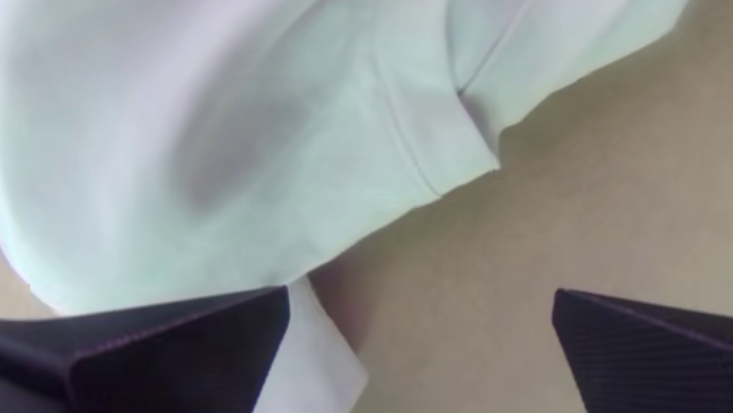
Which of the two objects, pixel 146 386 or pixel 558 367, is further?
pixel 558 367

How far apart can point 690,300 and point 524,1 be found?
6.07 inches

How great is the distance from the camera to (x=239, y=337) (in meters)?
0.09

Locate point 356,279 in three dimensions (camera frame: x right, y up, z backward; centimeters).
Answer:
(-0.4, -2.8, -17.3)

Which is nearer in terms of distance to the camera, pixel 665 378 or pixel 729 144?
pixel 665 378

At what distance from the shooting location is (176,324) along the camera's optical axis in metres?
0.07

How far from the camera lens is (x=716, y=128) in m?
0.17

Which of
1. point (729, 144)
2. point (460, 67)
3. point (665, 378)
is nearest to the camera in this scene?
point (665, 378)

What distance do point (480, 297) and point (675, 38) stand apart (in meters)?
0.15

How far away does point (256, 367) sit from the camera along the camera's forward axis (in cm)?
9.6

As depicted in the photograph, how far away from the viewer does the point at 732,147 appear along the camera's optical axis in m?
0.17

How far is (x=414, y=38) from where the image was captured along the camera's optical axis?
0.12 metres

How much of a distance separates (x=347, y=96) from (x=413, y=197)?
0.127 ft

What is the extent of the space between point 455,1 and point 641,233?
12.6cm

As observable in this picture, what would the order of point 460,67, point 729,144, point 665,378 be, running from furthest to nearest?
point 729,144 > point 460,67 > point 665,378

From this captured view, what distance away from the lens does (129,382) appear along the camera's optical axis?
0.175 ft

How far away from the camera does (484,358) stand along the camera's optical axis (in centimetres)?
17.2

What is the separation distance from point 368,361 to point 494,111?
0.11 metres

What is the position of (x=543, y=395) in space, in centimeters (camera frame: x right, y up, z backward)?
(7.3, -8.2, -17.1)

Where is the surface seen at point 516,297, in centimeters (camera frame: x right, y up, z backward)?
(5.9, -3.7, -17.1)

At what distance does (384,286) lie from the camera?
6.79 inches

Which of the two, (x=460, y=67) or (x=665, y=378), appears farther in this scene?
(x=460, y=67)
